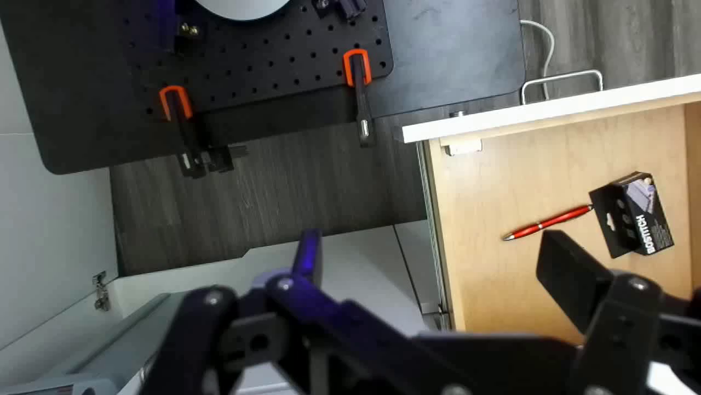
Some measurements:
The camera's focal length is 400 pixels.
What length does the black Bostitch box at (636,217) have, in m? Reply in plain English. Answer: Taking its longest dimension, the black Bostitch box at (636,217) measures about 0.112 meters.
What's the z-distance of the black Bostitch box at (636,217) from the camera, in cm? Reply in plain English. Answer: From the lens, the black Bostitch box at (636,217) is about 54.5 centimeters away.
